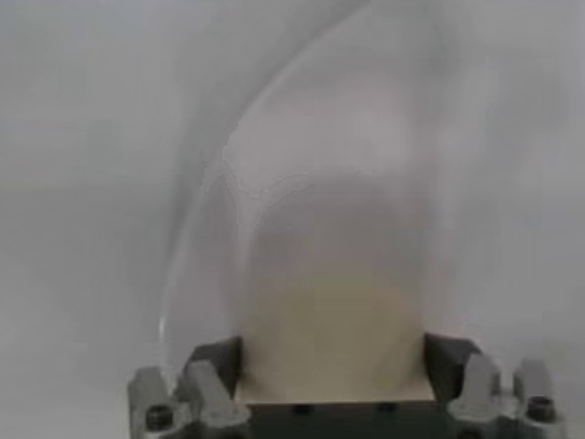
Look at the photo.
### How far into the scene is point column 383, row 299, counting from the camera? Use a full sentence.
Relative to the camera, point column 383, row 299 sits at a depth of 248 millimeters.

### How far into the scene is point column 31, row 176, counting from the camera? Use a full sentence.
Relative to the camera, point column 31, row 176 sits at a depth of 265 millimeters.

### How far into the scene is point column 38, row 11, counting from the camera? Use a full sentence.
Relative to the camera, point column 38, row 11 sits at a depth of 266 millimeters.

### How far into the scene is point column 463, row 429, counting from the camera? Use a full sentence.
Relative to the camera, point column 463, row 429 sits at a depth of 150 millimeters.

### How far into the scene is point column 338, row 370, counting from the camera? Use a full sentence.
Relative to the camera, point column 338, row 370 sits at a depth of 248 millimeters.

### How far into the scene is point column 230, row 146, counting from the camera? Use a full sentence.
Relative to the camera, point column 230, row 146 sits at a depth of 233 millimeters.

